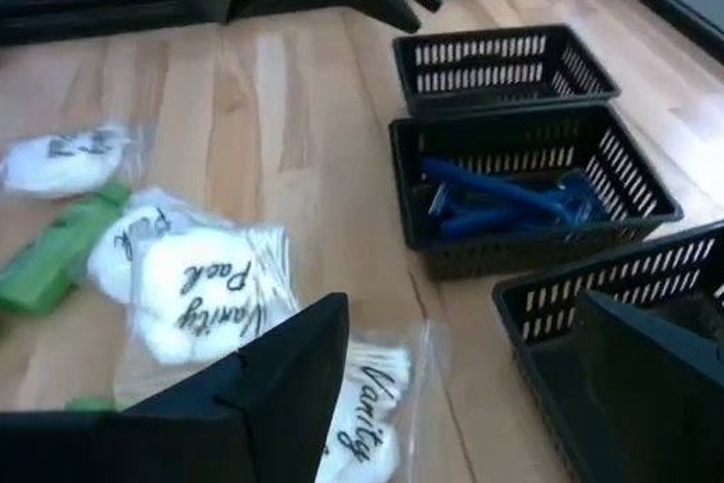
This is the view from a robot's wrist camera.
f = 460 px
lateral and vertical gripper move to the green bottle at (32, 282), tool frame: left by 0.24 metres; down by 0.06 metres
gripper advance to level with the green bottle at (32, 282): 0.14 metres
